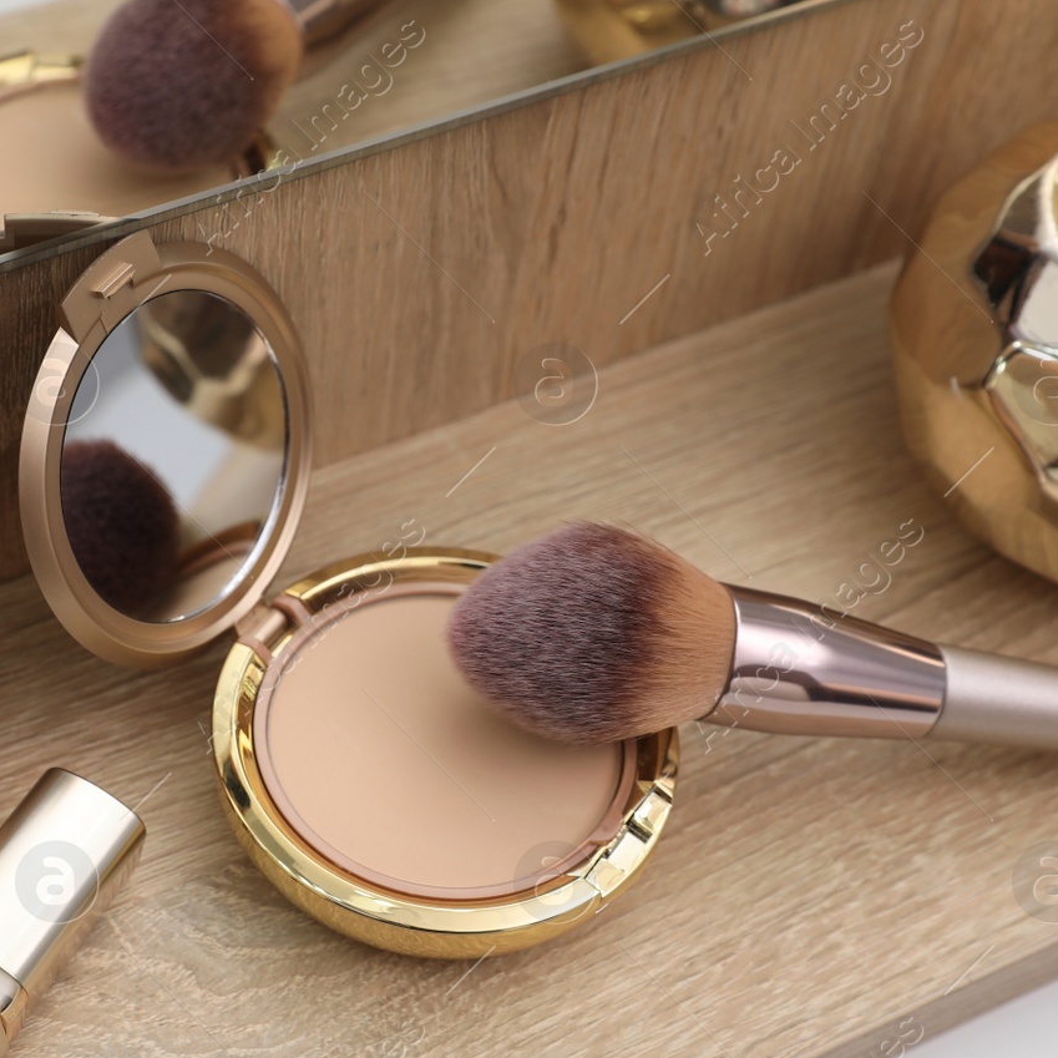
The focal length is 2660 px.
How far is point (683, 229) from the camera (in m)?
0.515
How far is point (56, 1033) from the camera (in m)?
0.435
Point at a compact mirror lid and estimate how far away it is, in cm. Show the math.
Pixel: (166, 451)
Opposite edges: (137, 663), (190, 244)
Size in the image = √((190 - 137)² + (663 - 244)²) = 422 px
Physical size ≈ 7.2 cm
Distance = focal length × physical size / size in the image = 2660 × 7.2 / 422 = 45.4 cm
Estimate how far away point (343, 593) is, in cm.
46.9
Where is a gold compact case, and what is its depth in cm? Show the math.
Pixel: (305, 651)
Opposite edges: (66, 298), (545, 938)
Size in the image = √((545 - 66)² + (938 - 298)²) = 799 px
Physical size ≈ 13.5 cm
Distance = focal length × physical size / size in the image = 2660 × 13.5 / 799 = 44.9 cm
